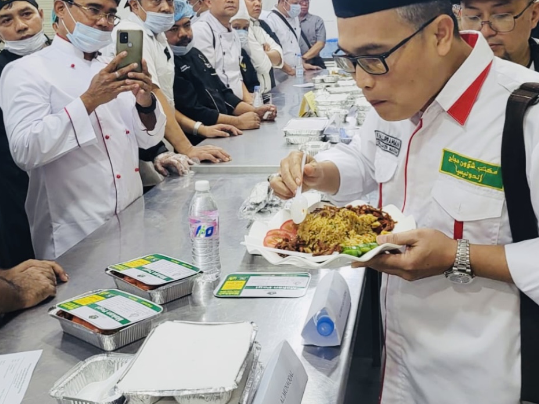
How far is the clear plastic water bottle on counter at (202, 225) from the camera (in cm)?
203.7
